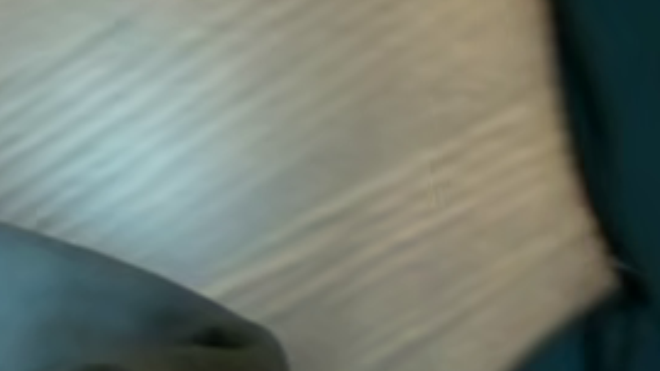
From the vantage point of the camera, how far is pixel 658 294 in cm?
35.7

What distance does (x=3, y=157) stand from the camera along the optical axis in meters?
0.335

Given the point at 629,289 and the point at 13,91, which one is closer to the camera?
the point at 13,91

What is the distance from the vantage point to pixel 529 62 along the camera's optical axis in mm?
386

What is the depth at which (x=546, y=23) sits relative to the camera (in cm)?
39.0

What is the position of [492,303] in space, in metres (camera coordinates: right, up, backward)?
(0.073, -0.054, -0.370)

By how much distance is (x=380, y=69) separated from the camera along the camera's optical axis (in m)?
0.372

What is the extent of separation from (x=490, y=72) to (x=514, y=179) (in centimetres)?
5.2

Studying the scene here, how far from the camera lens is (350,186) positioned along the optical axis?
0.363 m

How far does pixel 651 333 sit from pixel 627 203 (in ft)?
0.188

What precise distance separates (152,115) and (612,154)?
20.9 centimetres

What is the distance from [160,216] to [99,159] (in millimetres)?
37

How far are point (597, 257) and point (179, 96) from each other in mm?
208

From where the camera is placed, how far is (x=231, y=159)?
35.4cm

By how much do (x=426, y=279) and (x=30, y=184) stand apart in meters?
0.181

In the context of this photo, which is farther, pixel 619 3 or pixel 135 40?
pixel 619 3

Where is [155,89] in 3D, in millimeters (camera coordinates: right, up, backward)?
(-79, 43, -351)

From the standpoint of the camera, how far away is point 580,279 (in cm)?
37.9

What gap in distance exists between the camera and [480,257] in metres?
0.371

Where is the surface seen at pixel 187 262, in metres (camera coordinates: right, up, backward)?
(-0.063, -0.034, -0.345)

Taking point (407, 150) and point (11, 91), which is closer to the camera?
point (11, 91)
